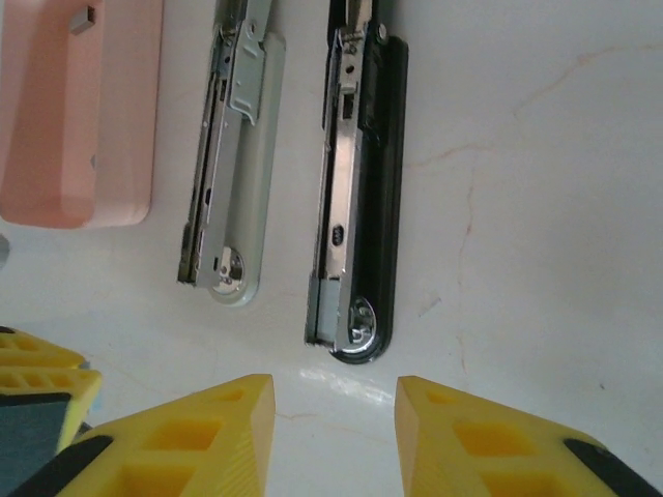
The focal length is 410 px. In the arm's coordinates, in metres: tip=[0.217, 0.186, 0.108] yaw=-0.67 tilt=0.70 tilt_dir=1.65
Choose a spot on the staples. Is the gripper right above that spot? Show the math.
Staples: at (81, 17)
Where the gripper would land: (444, 330)
Gap right in the picture: about -0.275 m
Gap up in the picture: about 0.216 m
Picture right, in the arm's axes = (cos(yaw), sin(yaw)) = (cos(-0.67), sin(-0.67)) = (0.784, -0.621)
Picture up, in the arm's axes = (-sin(yaw), cos(yaw)) = (0.621, 0.784)
Move = gap right * picture right + gap up * picture up = -0.275 * (0.784, -0.621) + 0.216 * (0.621, 0.784) = (-0.081, 0.340) m
Target = tip + move = (0.217, 0.186) + (-0.081, 0.340) = (0.136, 0.526) m
Length of the move = sqrt((-0.081)^2 + 0.340^2) = 0.350 m
Lined up (within 0.02 m)? 0.350 >= 0.02, so no
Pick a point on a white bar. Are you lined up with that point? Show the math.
White bar: at (230, 176)
Where the gripper would land: (444, 330)
Gap right in the picture: about -0.106 m
Gap up in the picture: about 0.074 m
Picture right, in the arm's axes = (cos(yaw), sin(yaw)) = (cos(-0.67), sin(-0.67)) = (0.784, -0.621)
Picture up, in the arm's axes = (-sin(yaw), cos(yaw)) = (0.621, 0.784)
Move = gap right * picture right + gap up * picture up = -0.106 * (0.784, -0.621) + 0.074 * (0.621, 0.784) = (-0.037, 0.124) m
Target = tip + move = (0.217, 0.186) + (-0.037, 0.124) = (0.180, 0.310) m
Length of the move = sqrt((-0.037)^2 + 0.124^2) = 0.129 m
Lined up (within 0.02 m)? 0.129 >= 0.02, so no
